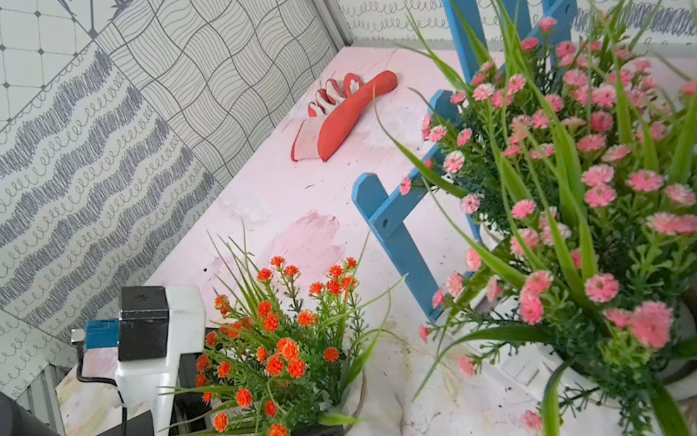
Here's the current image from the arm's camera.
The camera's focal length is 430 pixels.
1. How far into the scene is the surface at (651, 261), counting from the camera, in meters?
0.160 m
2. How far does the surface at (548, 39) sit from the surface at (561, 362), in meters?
0.167 m
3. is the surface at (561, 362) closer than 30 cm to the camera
yes
